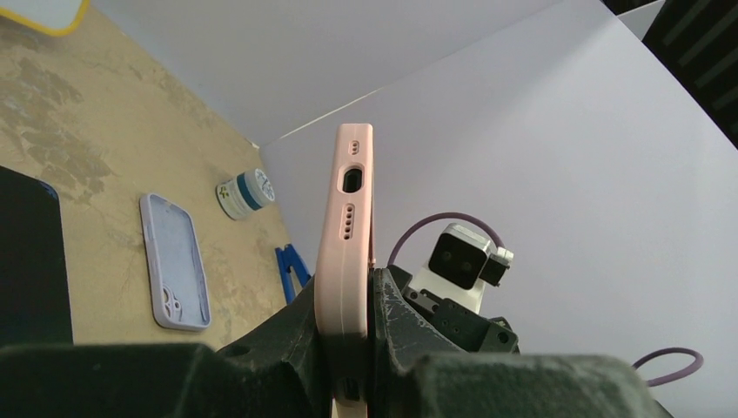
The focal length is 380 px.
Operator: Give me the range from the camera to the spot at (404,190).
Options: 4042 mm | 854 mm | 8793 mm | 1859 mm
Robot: 854 mm
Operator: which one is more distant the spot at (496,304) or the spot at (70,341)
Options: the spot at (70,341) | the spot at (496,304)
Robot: the spot at (496,304)
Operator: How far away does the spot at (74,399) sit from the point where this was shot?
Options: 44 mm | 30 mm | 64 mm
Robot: 30 mm
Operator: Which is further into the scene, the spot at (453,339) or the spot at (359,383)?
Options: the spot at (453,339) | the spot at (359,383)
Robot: the spot at (453,339)
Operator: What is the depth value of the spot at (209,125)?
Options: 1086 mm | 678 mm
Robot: 678 mm
